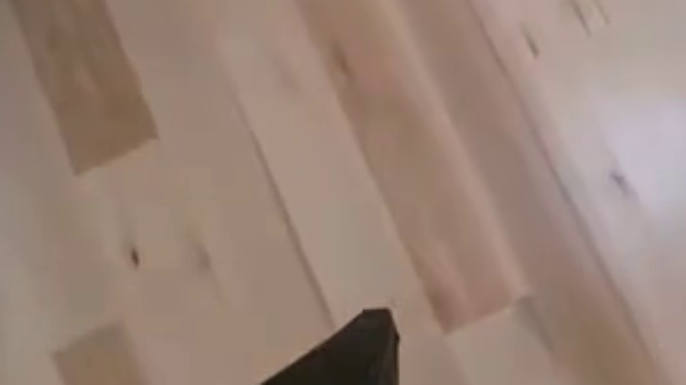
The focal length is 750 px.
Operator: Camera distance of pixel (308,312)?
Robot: 0.351m
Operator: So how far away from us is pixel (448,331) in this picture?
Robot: 0.332m
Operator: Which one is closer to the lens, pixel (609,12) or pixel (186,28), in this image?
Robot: pixel (609,12)
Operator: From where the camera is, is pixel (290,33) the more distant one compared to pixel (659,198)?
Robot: yes
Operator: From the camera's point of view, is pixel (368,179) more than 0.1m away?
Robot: yes
